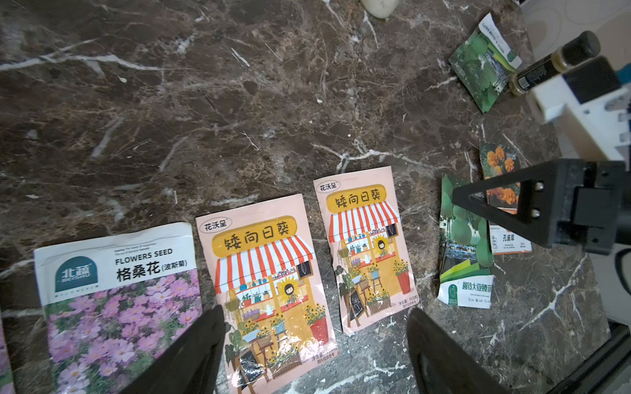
Does the pink-orange shopfront seed packet at (x=257, y=244) lie closer than 10in to the tips of the claw? Write 1 for yes and 0 for no.
Answer:
1
